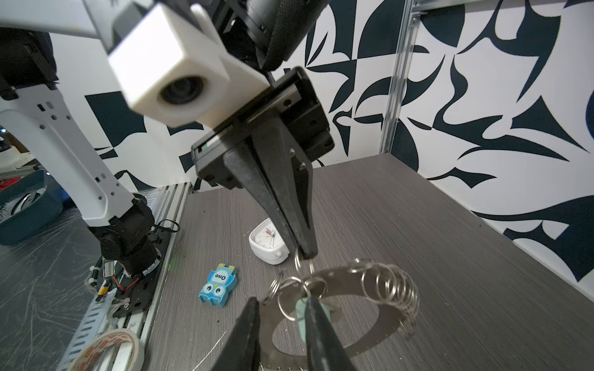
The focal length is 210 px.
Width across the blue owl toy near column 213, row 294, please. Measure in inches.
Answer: 2.0
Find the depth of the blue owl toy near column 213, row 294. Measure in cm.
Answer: 37.2
